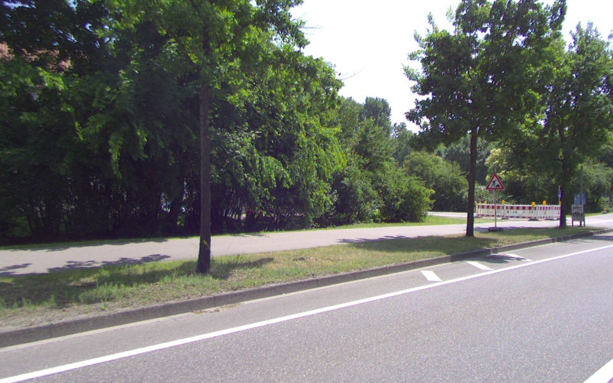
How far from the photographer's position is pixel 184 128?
1288 centimetres

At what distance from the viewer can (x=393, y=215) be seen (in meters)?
25.7

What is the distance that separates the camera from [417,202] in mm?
26388

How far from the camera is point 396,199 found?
24798 millimetres

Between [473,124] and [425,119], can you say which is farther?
[425,119]

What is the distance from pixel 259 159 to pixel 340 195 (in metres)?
9.29

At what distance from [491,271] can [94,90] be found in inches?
411

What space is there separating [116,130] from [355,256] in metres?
6.84

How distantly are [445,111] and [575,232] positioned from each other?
7.63 metres

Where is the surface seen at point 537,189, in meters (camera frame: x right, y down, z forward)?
(29.42, -0.21, 54.67)

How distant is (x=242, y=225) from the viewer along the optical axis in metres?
20.3

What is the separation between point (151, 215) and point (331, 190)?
9.16 m

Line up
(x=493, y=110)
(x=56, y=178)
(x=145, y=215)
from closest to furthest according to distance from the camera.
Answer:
(x=56, y=178) < (x=493, y=110) < (x=145, y=215)

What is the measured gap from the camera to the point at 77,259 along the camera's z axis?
26.3 ft

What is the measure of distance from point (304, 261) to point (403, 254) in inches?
102

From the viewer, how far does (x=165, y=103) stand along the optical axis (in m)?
12.0

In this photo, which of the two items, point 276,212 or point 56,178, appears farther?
point 276,212

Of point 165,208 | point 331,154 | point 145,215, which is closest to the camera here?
point 165,208

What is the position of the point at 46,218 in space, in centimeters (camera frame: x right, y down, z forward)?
(-983, 98, 1560)

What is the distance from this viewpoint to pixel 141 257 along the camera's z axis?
8.46m

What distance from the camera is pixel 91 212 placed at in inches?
551

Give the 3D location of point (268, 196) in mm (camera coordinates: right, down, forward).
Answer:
(-1389, 179, 15507)

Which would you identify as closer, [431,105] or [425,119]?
[431,105]
